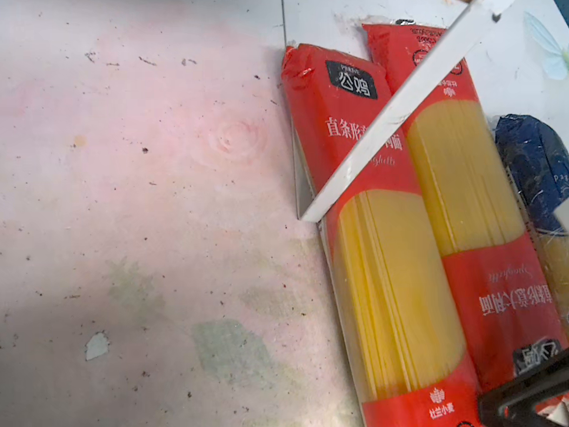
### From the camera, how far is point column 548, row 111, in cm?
38.4 cm

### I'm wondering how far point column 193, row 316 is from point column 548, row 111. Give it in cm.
38.4 cm

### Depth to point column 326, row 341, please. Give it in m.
0.224 m

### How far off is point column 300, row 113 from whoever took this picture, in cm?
25.1 cm

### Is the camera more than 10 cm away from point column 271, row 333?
yes

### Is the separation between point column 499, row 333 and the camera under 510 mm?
yes

